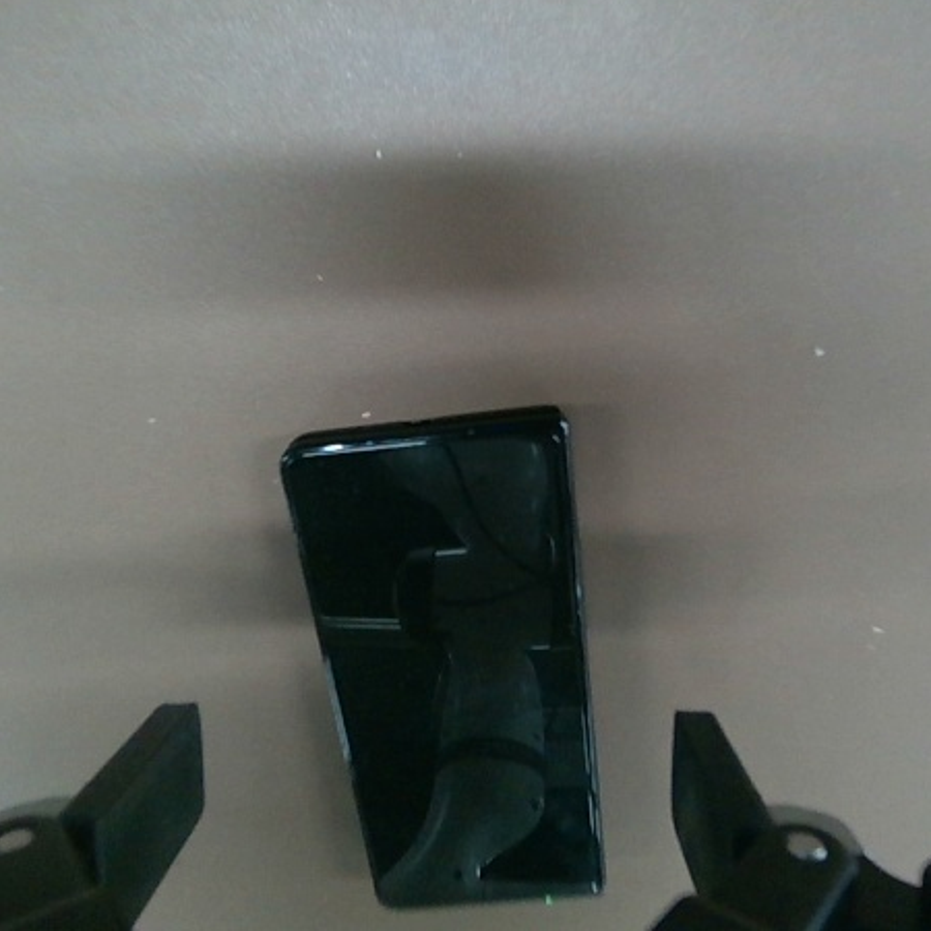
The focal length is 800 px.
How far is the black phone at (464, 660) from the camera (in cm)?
21.2
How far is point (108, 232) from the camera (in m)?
0.180
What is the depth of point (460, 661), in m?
0.211
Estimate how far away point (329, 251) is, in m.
0.183
